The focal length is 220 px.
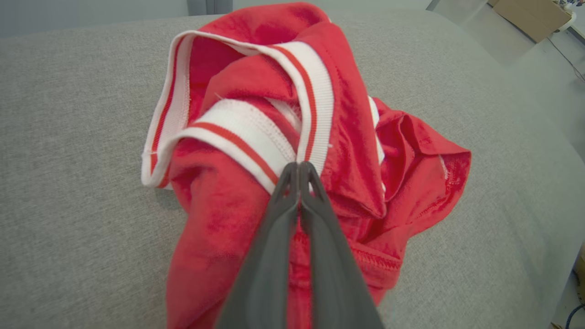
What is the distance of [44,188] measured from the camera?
0.414 feet

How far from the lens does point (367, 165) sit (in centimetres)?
11.2

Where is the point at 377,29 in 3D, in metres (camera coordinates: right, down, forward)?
(0.131, -0.195, 0.336)

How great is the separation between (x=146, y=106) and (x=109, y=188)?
68 mm

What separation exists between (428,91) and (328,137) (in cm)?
24.6

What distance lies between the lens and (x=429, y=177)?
0.604ft

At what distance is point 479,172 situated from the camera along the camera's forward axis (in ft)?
0.777

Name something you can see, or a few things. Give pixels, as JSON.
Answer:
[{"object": "white striped band", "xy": [247, 137]}]

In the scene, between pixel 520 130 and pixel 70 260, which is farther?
pixel 520 130

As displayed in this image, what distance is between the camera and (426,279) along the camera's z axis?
0.167 m

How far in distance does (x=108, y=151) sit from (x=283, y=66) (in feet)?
0.437

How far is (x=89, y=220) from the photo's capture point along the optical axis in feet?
0.411

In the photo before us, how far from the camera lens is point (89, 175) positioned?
0.136 meters

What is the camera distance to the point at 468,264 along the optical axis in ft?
0.607

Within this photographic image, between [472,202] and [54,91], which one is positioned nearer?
[54,91]

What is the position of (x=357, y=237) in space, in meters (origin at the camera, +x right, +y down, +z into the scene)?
(0.039, 0.048, 0.132)

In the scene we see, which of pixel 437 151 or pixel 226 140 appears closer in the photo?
pixel 226 140

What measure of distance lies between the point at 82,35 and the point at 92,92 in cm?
8.4
